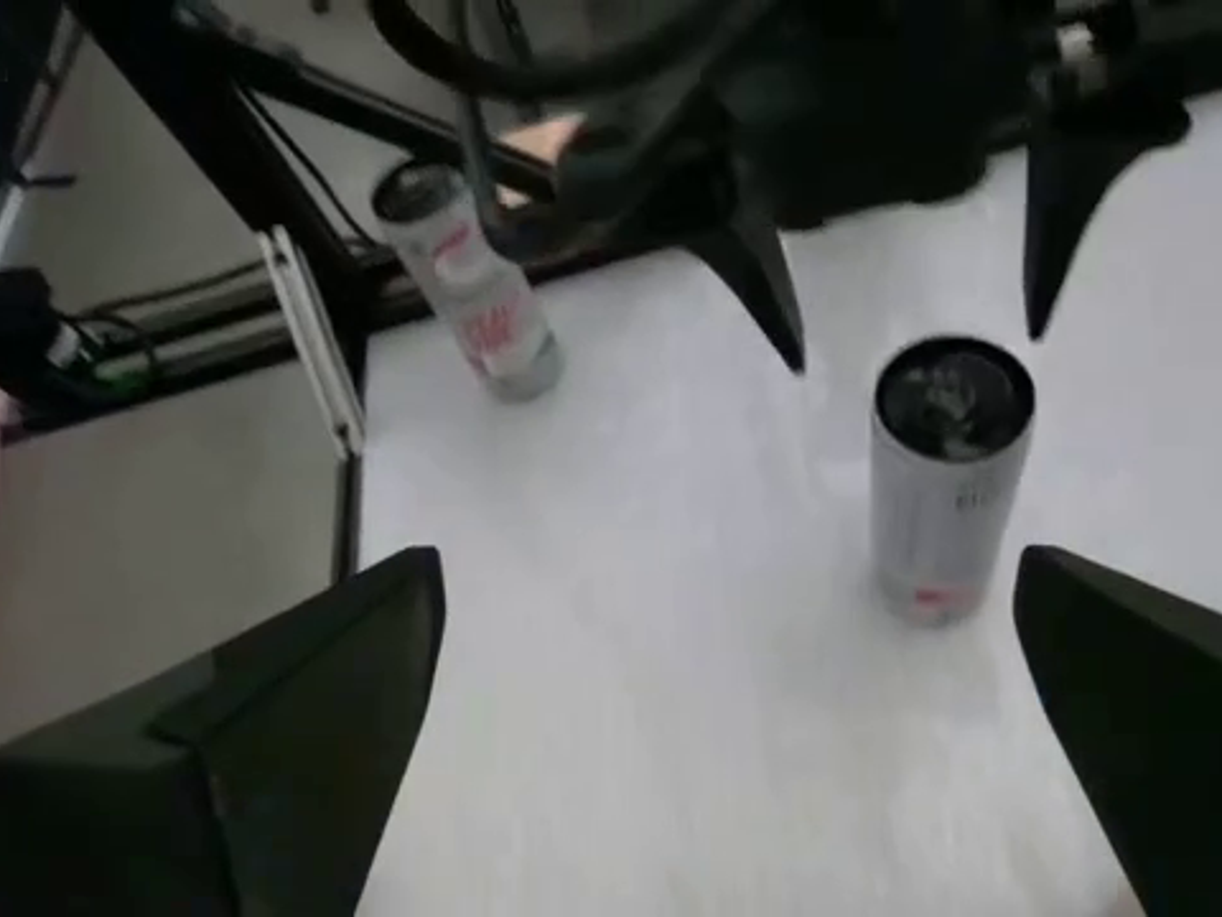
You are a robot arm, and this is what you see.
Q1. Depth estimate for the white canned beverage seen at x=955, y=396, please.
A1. About 0.291m

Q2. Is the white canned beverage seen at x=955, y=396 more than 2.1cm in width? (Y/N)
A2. Y

